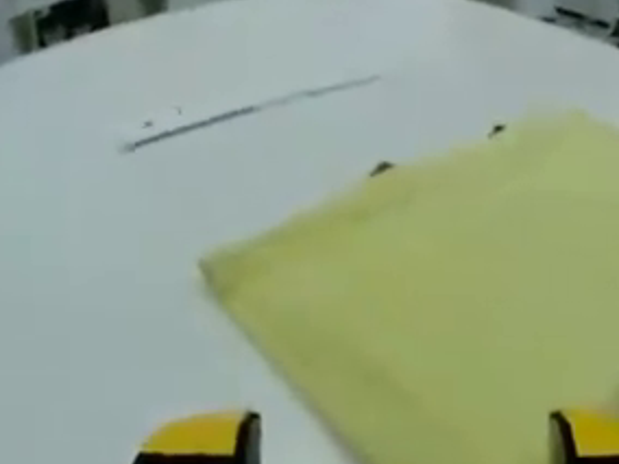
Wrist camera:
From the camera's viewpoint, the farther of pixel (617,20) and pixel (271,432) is pixel (617,20).
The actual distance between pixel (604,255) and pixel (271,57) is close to 44.2 centimeters.
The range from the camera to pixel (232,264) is 24.4 centimeters.
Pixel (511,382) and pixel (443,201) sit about 13.3 centimeters from each other.
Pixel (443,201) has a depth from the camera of 27.8 centimeters.
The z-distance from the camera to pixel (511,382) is 17.5 centimeters.
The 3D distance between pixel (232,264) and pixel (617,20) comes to 257.7 centimeters.
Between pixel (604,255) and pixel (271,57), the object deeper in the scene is pixel (271,57).
